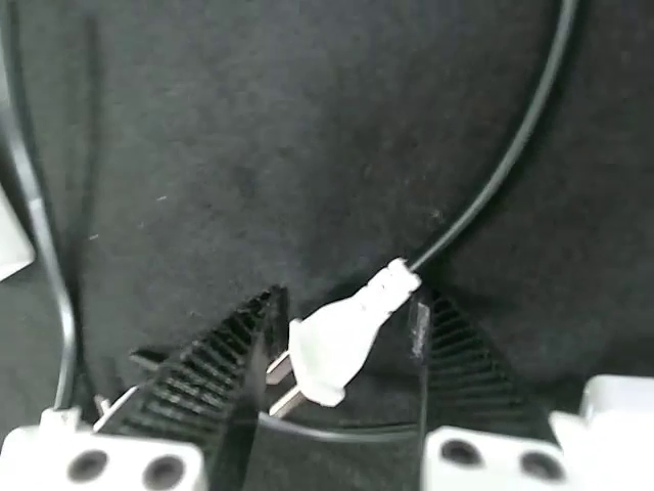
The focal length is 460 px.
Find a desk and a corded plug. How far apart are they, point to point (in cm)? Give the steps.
Desk: at (255, 123), depth ≈ 12.4 cm
Corded plug: at (337, 346), depth ≈ 12.0 cm
Difference across the image ≈ 6.3 cm
Depth difference = 12.4 - 12.0 = 0.4 cm
Distance = sqrt(difference across the image^2 + depth difference^2) = sqrt(6.3^2 + 0.4^2) = 6.3 cm
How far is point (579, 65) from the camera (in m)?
0.097
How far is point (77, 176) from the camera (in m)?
0.149
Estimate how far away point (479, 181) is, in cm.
11.0
